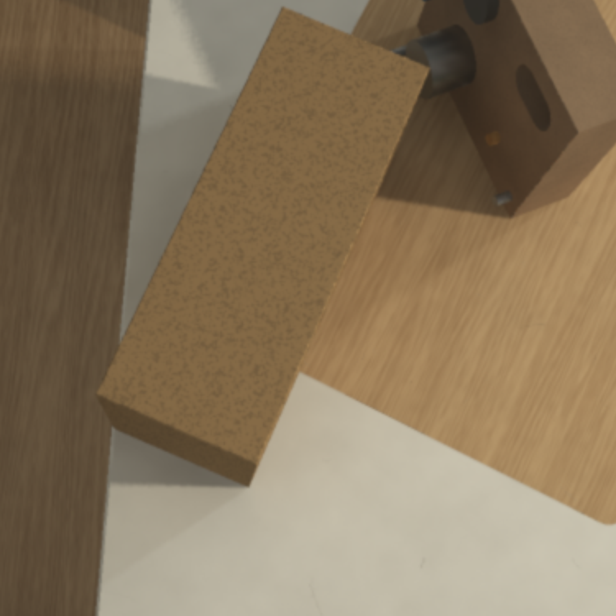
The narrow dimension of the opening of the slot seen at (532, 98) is 2.3 centimetres.
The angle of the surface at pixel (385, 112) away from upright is 90°.
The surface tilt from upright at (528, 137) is 0°.
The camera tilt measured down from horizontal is 72°.
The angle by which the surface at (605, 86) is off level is 0°.
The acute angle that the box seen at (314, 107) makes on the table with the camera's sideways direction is 67°.
